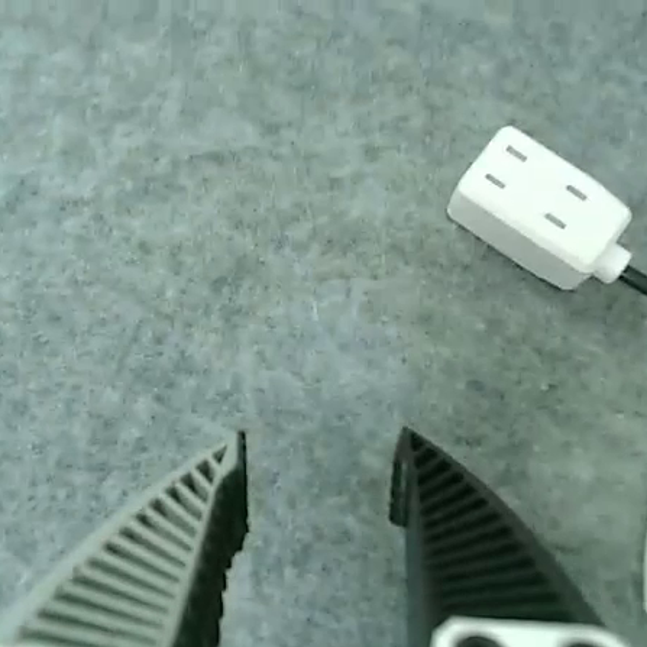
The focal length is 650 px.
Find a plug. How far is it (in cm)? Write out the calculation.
Position in the image: (521, 199)
Opposite edges: (471, 165), (624, 267)
Size in the image = √((624 − 471)² + (267 − 165)²) = 184 px
Physical size ≈ 5.6 cm
Distance = focal length × physical size ÷ size in the image = 650 × 5.6 ÷ 184 = 19.8 cm
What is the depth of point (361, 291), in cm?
20.5
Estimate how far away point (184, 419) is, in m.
0.19
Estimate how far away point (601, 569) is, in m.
0.19
